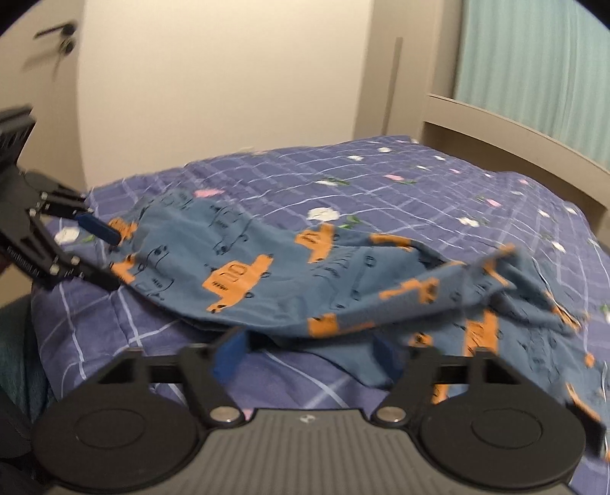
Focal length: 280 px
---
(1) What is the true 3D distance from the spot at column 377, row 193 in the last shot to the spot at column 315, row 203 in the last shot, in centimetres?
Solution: Around 16.0 centimeters.
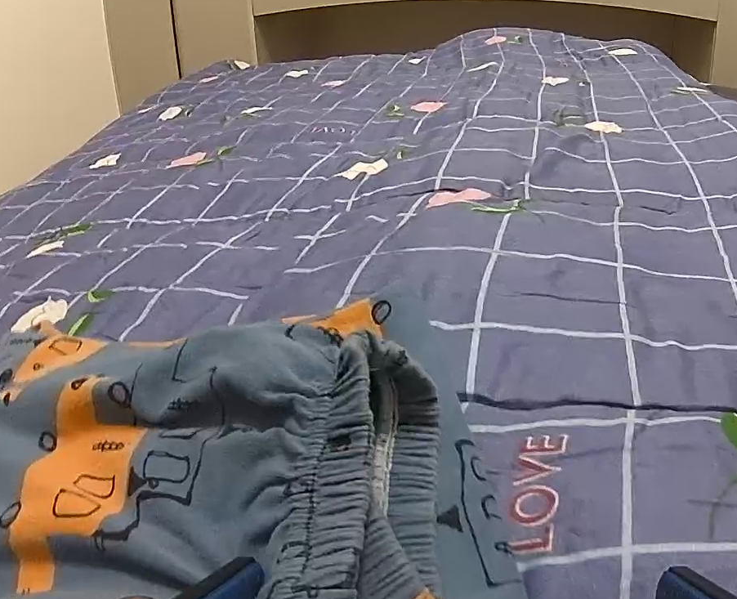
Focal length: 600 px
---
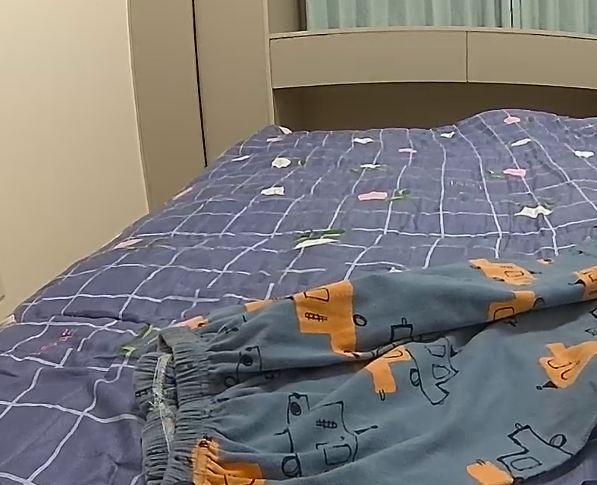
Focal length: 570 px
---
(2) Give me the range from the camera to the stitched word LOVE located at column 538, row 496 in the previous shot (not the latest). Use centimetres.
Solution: The camera is 18.1 centimeters from the stitched word LOVE located at column 538, row 496 in the previous shot (not the latest).
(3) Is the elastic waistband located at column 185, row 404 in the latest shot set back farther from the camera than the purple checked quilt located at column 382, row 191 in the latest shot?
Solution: no
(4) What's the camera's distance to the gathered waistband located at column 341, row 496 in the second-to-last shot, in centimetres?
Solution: It's about 15.6 centimeters away.
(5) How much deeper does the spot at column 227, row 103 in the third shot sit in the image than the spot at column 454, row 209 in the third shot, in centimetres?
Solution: It's 133.9 centimeters farther away.
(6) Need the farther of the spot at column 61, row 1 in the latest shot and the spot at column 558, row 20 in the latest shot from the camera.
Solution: The spot at column 558, row 20 in the latest shot is the more distant one.
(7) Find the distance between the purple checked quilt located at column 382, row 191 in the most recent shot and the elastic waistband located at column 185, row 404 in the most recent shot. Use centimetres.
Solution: ~55.9 centimeters
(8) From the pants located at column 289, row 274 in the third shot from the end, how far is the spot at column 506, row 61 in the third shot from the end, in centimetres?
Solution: Just about 233.2 centimeters.
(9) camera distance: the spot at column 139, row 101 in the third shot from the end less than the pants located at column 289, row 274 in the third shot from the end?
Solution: no
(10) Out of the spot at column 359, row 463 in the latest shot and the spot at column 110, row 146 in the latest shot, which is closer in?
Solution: The spot at column 359, row 463 in the latest shot is nearer the lens.
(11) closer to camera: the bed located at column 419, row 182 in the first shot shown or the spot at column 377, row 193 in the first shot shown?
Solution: That's the spot at column 377, row 193 in the first shot shown.
